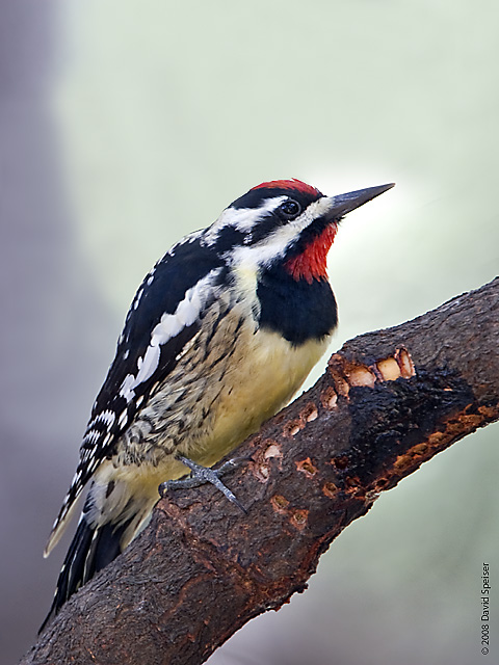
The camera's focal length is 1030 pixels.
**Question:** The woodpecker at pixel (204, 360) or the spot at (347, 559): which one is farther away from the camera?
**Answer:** The spot at (347, 559).

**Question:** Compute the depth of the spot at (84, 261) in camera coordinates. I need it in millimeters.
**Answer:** Around 508 mm.

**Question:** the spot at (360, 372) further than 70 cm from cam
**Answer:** Nope.

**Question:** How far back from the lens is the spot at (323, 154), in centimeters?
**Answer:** Around 47.8 cm.

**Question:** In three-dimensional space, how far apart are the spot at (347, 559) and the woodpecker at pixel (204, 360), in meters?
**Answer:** Around 0.188 m.

